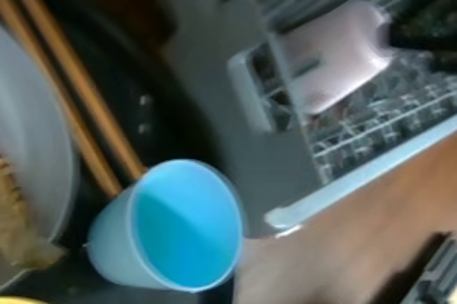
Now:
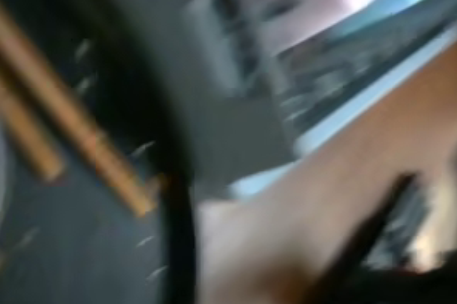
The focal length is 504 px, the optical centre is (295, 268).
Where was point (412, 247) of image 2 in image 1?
[448, 299]
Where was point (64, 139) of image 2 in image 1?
[123, 168]
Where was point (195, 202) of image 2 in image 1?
hidden
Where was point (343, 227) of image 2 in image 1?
[375, 276]
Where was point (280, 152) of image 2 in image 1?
[306, 179]
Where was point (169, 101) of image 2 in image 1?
[212, 144]
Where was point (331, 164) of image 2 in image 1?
[361, 217]
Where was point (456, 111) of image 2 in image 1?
out of view
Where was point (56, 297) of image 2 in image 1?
[106, 299]
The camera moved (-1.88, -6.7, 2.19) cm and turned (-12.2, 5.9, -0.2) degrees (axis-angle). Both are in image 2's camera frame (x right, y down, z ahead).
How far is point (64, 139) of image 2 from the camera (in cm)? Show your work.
In image 1: (123, 168)
Lens distortion: small
Corrected for the turn = (123, 168) rotated by (12.2, -5.9, 0.2) degrees = (48, 41)
Shift in y = 41 - 139 = -98 px
Pixels from centre = 41 - 268 = -227 px
Depth = (focal length × move down - pixels from centre × move ahead) / shift = (504 × (-6.7) - (-227) × 2.19) / (-98) = (-3376.8 - (-497.13)) / (-98) = -2879.67 / (-98) = 29.4 cm
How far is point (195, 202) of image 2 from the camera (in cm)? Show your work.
In image 1: hidden, so can't triangulate
Estimated depth ≈ 36.1 cm
